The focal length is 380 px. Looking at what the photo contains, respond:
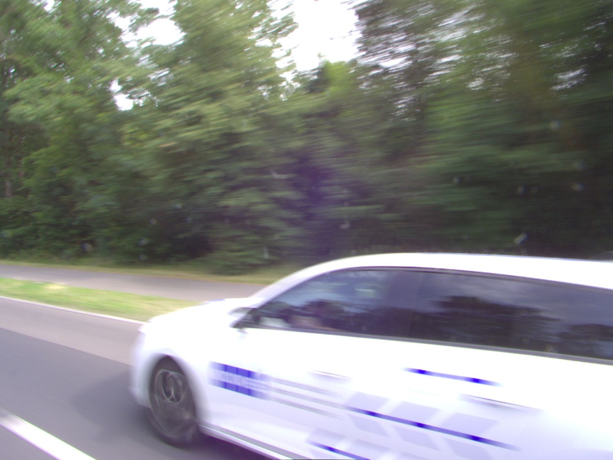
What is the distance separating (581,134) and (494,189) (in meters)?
2.27

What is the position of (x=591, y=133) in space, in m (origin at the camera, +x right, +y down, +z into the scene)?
(6.74, -2.19, 8.77)

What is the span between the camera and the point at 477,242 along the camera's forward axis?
10042 millimetres

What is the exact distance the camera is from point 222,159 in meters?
13.5

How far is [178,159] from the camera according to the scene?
15.8 meters

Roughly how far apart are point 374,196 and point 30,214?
28873mm

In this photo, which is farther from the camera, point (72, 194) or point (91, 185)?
point (72, 194)

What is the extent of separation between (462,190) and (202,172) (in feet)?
29.8

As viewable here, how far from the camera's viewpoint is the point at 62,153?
86.4ft

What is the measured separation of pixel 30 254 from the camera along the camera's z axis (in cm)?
2714

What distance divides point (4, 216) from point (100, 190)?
685 inches

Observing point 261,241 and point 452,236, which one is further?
point 261,241

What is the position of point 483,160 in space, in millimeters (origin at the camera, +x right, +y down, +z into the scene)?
(4748, -1800, 9995)

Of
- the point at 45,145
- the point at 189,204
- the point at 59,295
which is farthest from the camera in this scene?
the point at 45,145

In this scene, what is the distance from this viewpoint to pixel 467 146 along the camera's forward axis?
10.0 meters

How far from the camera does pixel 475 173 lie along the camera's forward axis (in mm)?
9819

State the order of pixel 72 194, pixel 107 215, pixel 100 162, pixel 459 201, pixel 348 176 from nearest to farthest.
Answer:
pixel 459 201, pixel 348 176, pixel 107 215, pixel 100 162, pixel 72 194

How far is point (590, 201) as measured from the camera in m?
10.7

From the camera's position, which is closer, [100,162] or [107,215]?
[107,215]

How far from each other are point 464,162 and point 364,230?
16.6 feet

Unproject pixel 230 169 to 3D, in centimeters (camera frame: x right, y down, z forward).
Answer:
(-271, -207, 1353)

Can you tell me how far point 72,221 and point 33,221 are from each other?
6796mm

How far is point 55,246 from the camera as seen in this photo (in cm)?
2665
